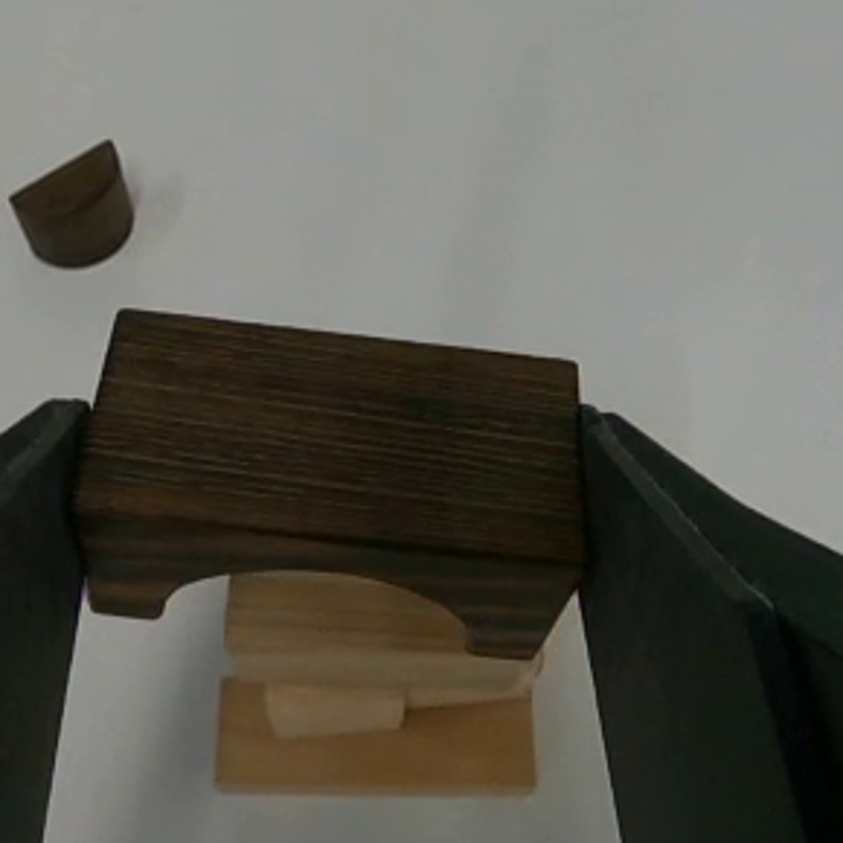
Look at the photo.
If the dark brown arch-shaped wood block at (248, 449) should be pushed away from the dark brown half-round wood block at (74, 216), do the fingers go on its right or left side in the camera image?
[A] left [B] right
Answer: A
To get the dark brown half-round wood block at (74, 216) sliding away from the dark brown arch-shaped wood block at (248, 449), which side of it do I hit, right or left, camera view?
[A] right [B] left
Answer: A
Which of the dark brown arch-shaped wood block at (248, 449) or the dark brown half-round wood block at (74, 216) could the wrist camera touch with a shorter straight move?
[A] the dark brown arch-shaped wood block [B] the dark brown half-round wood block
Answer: A
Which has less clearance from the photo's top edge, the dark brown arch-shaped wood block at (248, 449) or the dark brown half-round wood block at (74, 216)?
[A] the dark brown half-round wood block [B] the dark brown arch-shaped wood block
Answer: A
